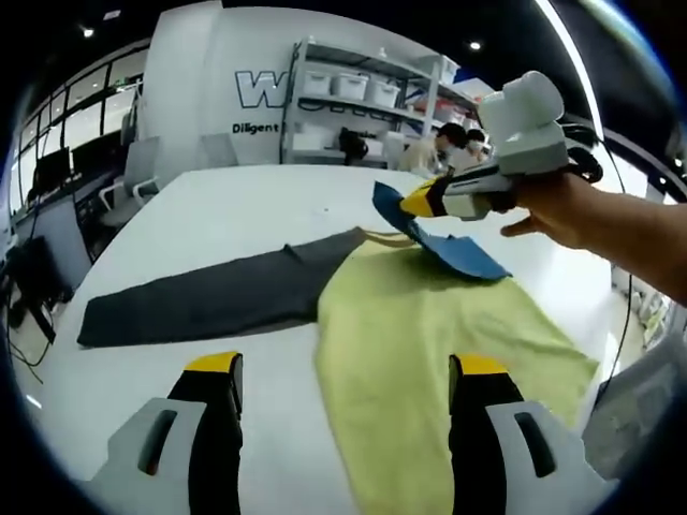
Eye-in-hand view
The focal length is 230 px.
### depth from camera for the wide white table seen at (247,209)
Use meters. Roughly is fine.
roughly 0.44 meters

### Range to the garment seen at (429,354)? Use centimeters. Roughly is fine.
roughly 19 centimeters

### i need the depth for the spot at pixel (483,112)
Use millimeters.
roughly 120 millimeters

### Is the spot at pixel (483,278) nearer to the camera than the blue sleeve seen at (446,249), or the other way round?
the spot at pixel (483,278)

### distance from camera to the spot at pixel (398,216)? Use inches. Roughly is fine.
roughly 10 inches

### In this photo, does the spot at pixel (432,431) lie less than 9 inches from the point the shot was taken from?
yes

